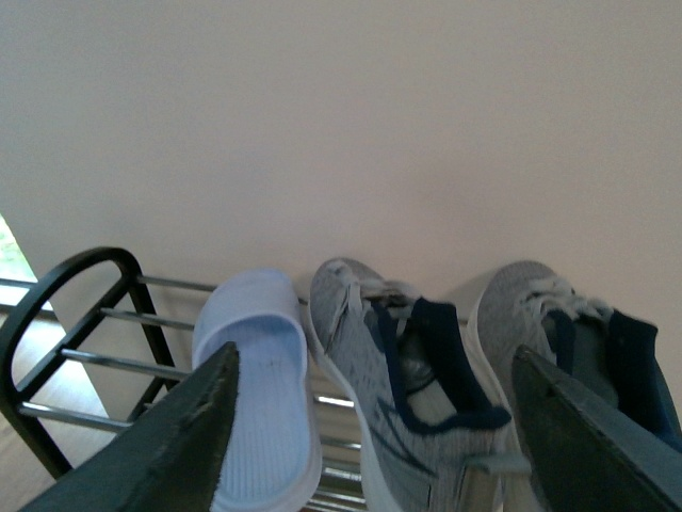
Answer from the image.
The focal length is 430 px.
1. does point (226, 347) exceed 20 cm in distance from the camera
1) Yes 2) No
2
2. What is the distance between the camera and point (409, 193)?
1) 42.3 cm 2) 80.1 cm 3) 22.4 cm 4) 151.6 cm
1
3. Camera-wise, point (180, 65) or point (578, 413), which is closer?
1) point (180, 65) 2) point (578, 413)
2
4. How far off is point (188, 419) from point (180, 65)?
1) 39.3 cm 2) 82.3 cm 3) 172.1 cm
1
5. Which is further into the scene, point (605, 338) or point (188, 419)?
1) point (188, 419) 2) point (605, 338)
2
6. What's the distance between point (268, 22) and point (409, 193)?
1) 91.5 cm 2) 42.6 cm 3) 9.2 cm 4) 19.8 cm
4
